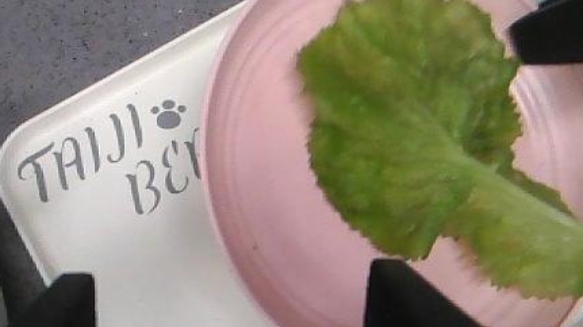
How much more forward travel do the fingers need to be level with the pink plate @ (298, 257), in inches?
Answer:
about 6.1 inches
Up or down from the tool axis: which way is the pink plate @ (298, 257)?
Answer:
down
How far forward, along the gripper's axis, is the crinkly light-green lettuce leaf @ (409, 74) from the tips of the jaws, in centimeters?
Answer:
about 18.3 centimeters
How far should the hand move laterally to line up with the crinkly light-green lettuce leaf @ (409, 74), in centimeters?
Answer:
8.3 centimeters to the right
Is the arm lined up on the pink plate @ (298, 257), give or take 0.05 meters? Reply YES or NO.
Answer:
NO
